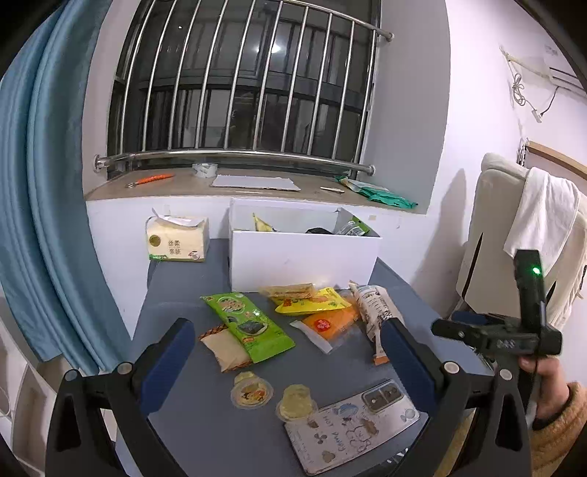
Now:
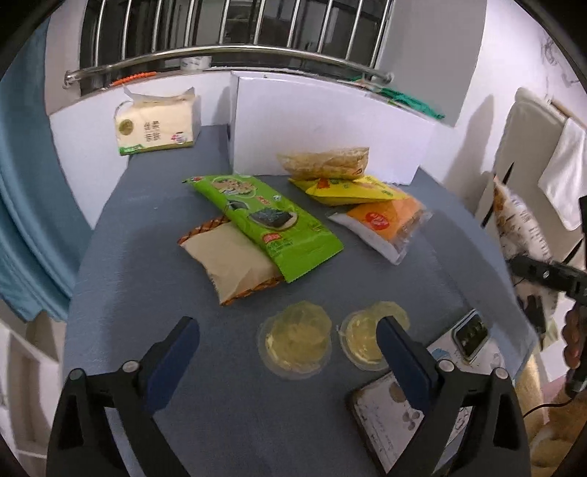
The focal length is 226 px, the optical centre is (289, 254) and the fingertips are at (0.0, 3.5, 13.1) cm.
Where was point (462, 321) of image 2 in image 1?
[374, 388]
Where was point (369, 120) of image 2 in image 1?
[324, 251]
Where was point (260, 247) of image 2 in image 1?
[242, 344]
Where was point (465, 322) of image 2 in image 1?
[377, 388]
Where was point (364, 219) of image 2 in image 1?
[313, 325]
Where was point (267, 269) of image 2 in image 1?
[245, 356]
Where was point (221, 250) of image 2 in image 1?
[222, 345]
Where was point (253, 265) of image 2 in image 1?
[238, 354]
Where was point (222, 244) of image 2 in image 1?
[223, 341]
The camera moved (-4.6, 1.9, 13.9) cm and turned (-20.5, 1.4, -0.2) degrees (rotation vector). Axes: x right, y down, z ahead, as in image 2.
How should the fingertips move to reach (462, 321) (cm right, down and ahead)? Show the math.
Same point in image 1: (374, 388)
Lens distortion: too large to triangulate
Estimated depth: about 14.6 cm
Right of the camera: about 14.9 cm
Down from the camera: about 5.8 cm
From the fingertips = (right, down, depth) - fingertips = (14.9, 5.8, 14.6) - (0.0, 3.5, 13.1) = (14.9, 2.3, 1.5) cm
Between the fingers? no
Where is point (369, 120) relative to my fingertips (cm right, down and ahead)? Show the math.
Same point in image 1: (324, 251)
Lens distortion: too large to triangulate
Estimated depth: about 22.7 cm
Right of the camera: about 9.8 cm
Down from the camera: about -16.3 cm
From the fingertips = (right, down, depth) - fingertips = (9.8, -16.3, 22.7) - (0.0, 3.5, 13.1) = (9.8, -19.8, 9.6) cm
Between the fingers? no
